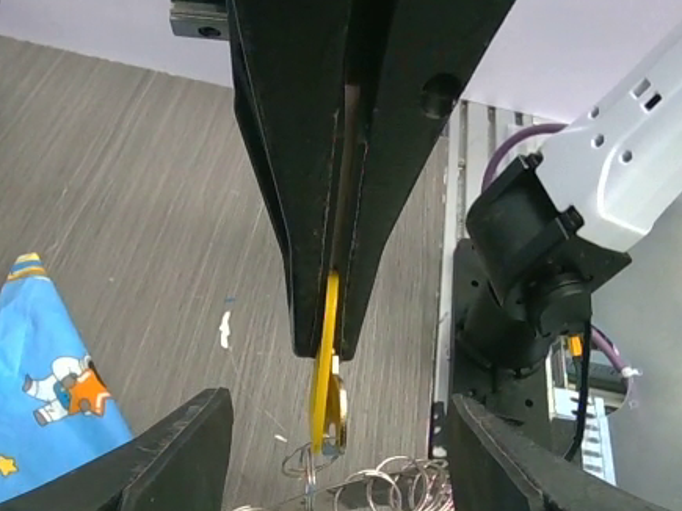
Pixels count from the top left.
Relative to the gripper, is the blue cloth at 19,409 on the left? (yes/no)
yes
